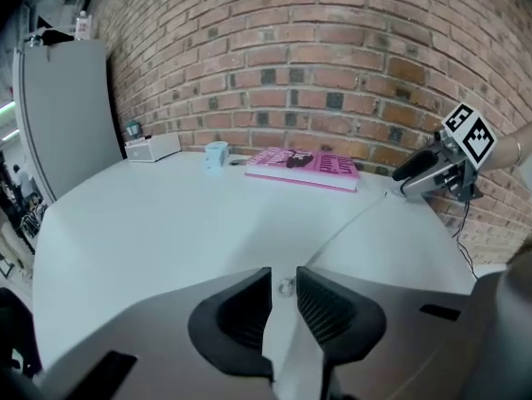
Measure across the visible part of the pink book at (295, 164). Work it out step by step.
Actual span ≈ 22.9 cm
Edges: (252, 158), (358, 174)
Span in pixels = sqrt((358 - 252)^2 + (174 - 158)^2) = 107 px
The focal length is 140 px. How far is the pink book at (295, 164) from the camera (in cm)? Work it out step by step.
Depth = focal length * actual span / span in pixels = 140 * 22.9 / 107 = 30.0 cm
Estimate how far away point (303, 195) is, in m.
0.25
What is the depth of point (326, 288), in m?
0.07
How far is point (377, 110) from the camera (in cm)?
29.0
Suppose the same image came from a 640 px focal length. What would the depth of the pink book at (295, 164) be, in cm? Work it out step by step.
Depth = focal length * actual span / span in pixels = 640 * 22.9 / 107 = 137.0 cm
